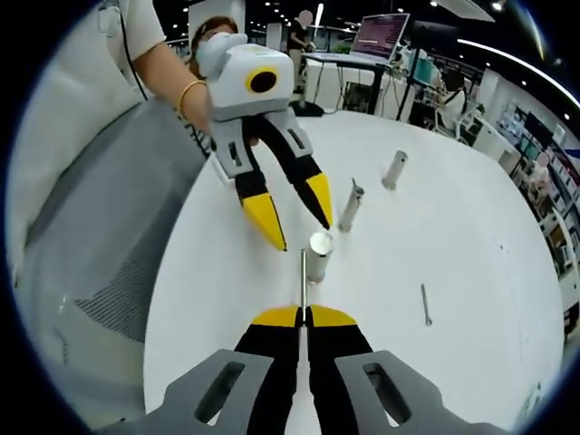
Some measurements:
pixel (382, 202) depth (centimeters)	27.1
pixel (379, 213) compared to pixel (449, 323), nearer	pixel (449, 323)
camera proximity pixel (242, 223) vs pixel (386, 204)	pixel (242, 223)
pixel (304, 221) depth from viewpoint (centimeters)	24.1
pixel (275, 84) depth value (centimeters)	13.3
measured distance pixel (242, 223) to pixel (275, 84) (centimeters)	16.3
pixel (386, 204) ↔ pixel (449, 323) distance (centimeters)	19.6
